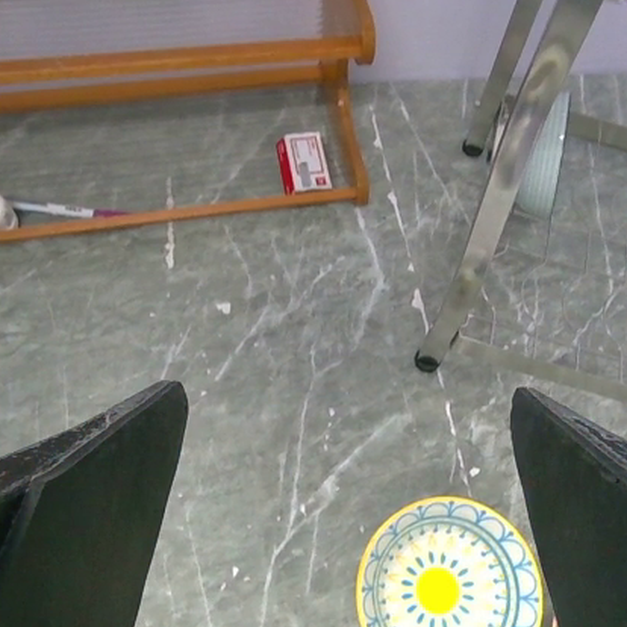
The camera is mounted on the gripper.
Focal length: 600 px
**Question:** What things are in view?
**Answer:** A patterned round dish, a wooden rack, a small red-and-white box, a pen-like stick, a metal-legged stand, a pale round dish-like item and two dark gripper fingers on a grey marbled floor.

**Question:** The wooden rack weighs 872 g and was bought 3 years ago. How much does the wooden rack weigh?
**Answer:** 872 g

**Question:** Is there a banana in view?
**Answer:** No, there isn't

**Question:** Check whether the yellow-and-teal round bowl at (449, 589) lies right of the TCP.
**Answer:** yes

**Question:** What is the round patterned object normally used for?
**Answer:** Serving or holding food

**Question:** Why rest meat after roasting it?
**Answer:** Resting lets the juices settle back through the meat, so less is lost when it is cut.

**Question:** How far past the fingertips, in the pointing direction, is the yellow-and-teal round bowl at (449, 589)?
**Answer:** 4.8 cm

